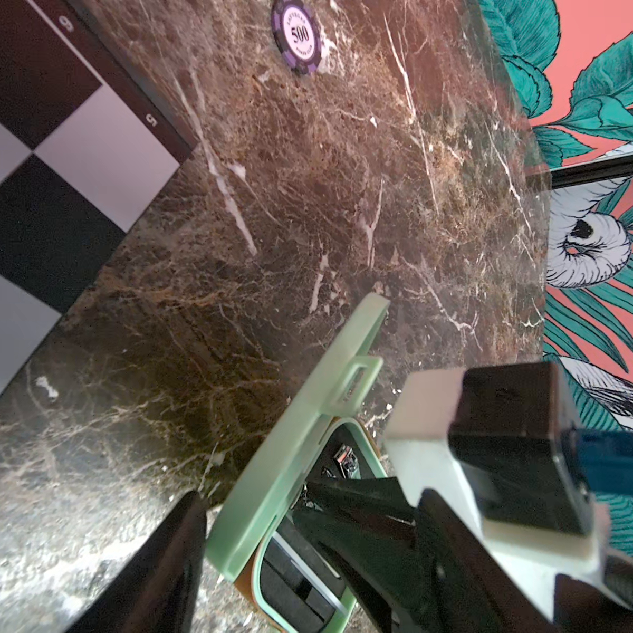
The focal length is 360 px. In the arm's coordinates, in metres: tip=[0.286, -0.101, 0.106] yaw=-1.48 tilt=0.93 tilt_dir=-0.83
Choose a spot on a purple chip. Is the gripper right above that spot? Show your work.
Purple chip: pixel (297, 36)
Going straight down, the gripper lands at: (159, 435)
Error right in the image ≈ 0.077 m
Error up in the image ≈ 0.208 m
Image right, in the arm's axes = (cos(yaw), sin(yaw)) = (cos(-1.48), sin(-1.48)) = (0.091, -0.996)
Image up, in the arm's axes = (-sin(yaw), cos(yaw)) = (0.996, 0.091)
Move = error right · image right + error up · image up = 0.077 · (0.091, -0.996) + 0.208 · (0.996, 0.091) = (0.214, -0.058) m
Goal = tip + move = (0.286, -0.101) + (0.214, -0.058) = (0.500, -0.159) m
Distance to move = √(0.214² + (-0.058)²) = 0.222 m
Lined up (within 0.02 m)? 0.222 ≥ 0.02, so no
